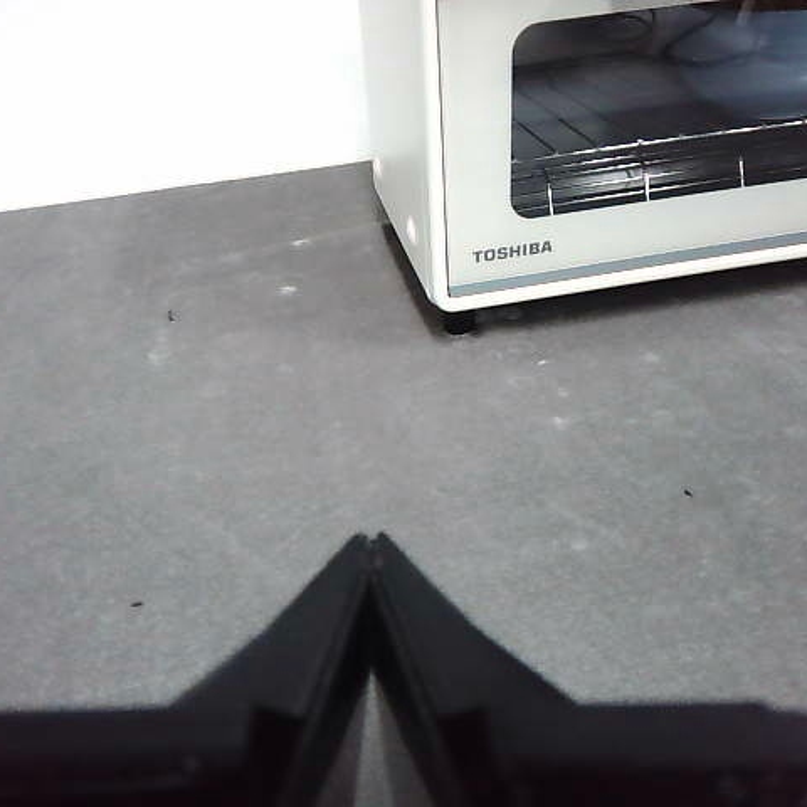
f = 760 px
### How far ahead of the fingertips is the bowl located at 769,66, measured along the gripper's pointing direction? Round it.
Roughly 29 centimetres.

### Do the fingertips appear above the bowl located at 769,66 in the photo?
No.

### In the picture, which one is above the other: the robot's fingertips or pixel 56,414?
Pixel 56,414 appears above the robot's fingertips in the picture.

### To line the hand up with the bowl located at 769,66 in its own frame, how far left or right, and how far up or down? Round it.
Shift 19 centimetres to the right and 9 centimetres up.

